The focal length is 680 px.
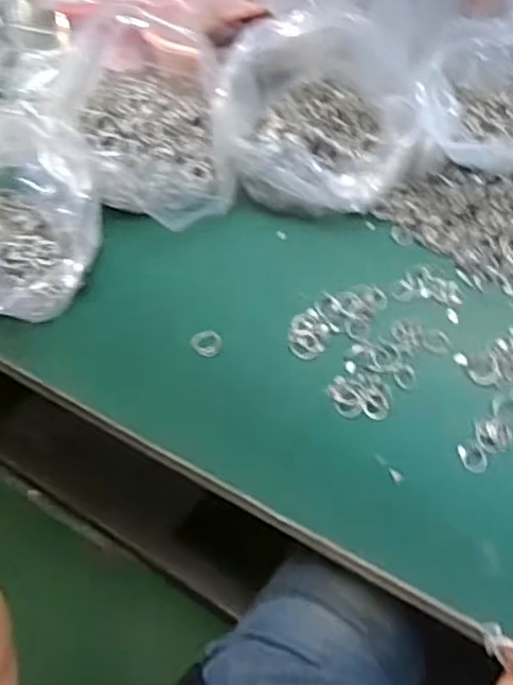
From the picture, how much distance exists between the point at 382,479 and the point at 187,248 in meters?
0.29

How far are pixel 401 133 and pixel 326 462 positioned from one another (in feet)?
1.07

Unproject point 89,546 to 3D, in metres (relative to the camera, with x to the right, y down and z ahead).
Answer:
(-0.272, 0.328, 1.308)

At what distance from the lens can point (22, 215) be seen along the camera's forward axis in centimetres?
62.5

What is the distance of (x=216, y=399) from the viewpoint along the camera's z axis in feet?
1.88

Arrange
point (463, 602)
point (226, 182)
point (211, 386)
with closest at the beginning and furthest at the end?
point (463, 602)
point (211, 386)
point (226, 182)

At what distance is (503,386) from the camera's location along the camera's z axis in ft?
1.81

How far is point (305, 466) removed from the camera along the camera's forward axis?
531 millimetres

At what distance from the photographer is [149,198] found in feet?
2.22

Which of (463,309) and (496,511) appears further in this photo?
(463,309)

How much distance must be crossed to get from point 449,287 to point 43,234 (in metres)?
0.37

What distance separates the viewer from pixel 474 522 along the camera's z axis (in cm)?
48.7

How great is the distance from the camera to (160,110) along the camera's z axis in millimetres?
689

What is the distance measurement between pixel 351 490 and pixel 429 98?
333 mm

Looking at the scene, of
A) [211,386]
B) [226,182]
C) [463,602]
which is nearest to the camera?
[463,602]

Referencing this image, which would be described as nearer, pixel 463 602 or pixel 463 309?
pixel 463 602

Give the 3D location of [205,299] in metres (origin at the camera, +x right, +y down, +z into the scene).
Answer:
(-0.043, -0.044, 0.629)

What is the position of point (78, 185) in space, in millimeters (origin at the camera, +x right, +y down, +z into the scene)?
(-150, -140, 599)

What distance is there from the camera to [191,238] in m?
0.67

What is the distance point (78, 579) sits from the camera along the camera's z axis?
4.302 feet

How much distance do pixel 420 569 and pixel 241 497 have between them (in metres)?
0.13

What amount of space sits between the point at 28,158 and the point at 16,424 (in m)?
0.77
